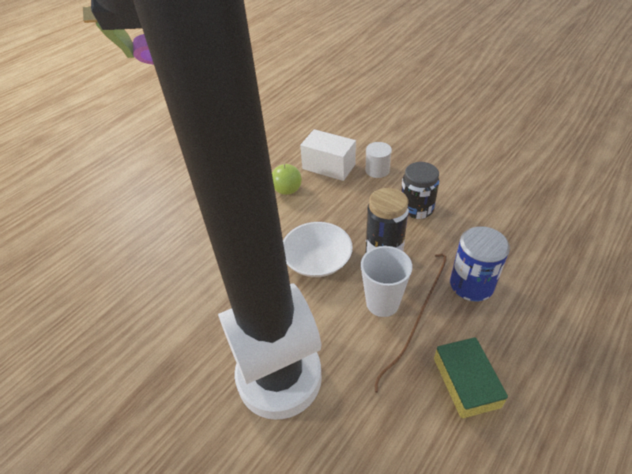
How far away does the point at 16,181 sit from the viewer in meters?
1.06

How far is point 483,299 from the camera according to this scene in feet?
2.55

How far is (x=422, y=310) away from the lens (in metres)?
0.77

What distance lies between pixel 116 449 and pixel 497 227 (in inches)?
28.91

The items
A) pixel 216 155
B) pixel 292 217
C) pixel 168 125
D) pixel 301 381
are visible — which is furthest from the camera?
pixel 168 125

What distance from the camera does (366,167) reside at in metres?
1.01

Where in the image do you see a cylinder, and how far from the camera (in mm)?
(378, 159), 975 mm

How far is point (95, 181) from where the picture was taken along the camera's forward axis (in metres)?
1.05

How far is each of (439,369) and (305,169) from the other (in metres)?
0.53

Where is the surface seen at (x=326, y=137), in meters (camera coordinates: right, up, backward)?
(0.023, 0.212, -1.008)

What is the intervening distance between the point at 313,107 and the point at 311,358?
73.3 centimetres

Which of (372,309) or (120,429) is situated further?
(372,309)

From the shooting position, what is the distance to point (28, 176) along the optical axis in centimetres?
107.2

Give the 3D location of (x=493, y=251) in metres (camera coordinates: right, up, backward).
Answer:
(0.268, -0.022, -0.712)

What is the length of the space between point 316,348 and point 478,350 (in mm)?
251

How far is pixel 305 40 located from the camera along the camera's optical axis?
1.48 meters

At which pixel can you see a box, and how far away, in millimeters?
[328,154], 976 millimeters

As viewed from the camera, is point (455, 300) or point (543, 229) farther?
point (543, 229)

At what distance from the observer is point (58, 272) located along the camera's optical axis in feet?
2.85

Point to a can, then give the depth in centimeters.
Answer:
(479, 263), 71.1 centimeters
